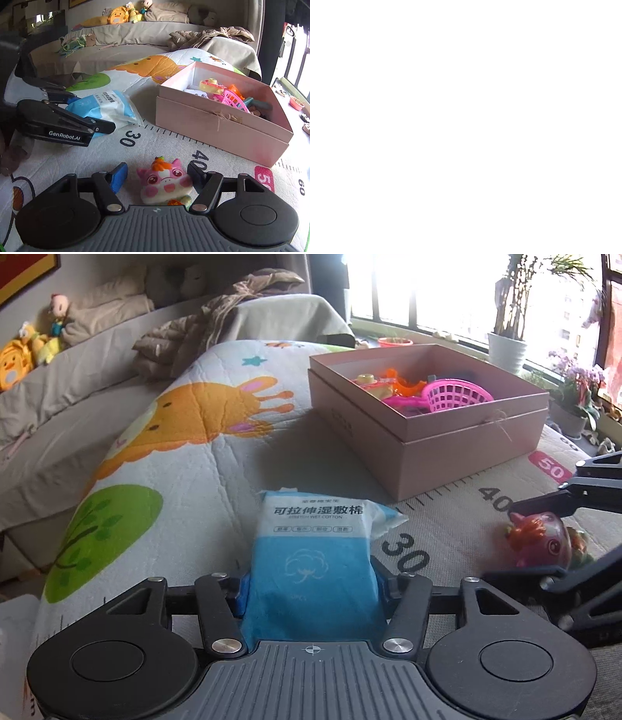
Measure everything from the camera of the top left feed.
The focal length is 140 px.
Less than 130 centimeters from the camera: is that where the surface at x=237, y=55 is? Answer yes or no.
Yes
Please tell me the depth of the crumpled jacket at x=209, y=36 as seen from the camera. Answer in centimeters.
65.5 centimeters
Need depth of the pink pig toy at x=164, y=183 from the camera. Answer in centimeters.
11.2 centimeters
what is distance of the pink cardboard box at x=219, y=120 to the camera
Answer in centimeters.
16.9 centimeters
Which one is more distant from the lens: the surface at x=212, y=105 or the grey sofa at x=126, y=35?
The grey sofa at x=126, y=35
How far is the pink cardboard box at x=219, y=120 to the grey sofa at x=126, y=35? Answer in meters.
1.627 meters
